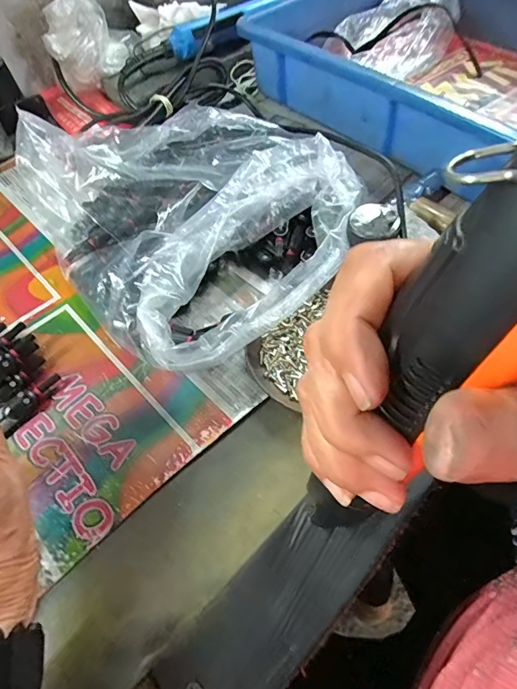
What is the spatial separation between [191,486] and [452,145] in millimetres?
340

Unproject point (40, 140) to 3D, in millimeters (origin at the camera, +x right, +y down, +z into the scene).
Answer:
(-186, -174, 381)

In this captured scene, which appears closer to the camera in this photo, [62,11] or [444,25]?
[62,11]

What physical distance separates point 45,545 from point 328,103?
0.46 metres

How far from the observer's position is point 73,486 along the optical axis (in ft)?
0.94

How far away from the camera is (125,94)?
50.1cm

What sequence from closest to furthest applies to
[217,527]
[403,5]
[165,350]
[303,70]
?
[217,527] < [165,350] < [303,70] < [403,5]

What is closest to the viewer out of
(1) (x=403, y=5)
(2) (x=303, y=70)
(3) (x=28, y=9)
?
(2) (x=303, y=70)

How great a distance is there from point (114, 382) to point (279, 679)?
20.6 cm

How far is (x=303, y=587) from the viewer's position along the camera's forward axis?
23.8 centimetres

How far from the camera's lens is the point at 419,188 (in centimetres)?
40.3

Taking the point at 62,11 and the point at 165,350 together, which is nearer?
the point at 165,350

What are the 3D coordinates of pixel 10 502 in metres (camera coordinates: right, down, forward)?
(-0.111, 0.071, 0.201)

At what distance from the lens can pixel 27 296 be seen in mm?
385

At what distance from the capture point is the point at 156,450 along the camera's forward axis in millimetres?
294

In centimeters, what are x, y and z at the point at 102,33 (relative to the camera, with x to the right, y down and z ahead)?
(-17.7, -35.2, 50.5)

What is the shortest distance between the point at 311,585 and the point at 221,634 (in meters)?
0.05

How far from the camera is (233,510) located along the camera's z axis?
0.883 ft

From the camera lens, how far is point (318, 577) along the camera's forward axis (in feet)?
0.79

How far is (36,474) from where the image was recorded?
29.2 centimetres

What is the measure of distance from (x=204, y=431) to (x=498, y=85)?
0.52 m

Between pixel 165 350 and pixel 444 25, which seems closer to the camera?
pixel 165 350

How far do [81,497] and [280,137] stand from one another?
1.163 ft
